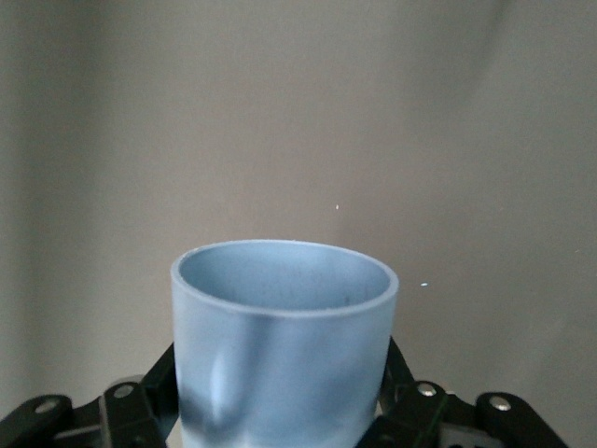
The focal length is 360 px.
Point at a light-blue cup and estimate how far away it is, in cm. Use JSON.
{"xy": [283, 322], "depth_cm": 9.6}
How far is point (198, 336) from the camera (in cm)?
10.7
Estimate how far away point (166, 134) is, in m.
0.421
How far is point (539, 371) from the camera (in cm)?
52.4
